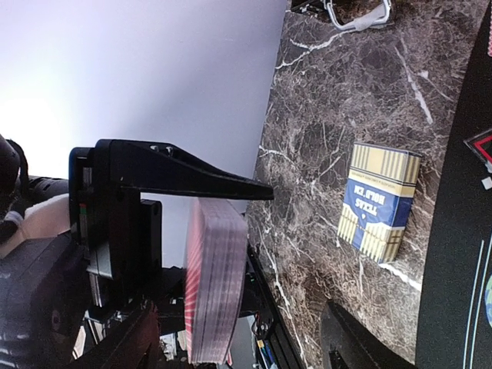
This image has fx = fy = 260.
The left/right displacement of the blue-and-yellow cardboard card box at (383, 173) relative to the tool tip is 11 cm to the right.
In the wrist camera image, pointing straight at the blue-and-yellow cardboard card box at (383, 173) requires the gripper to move up.
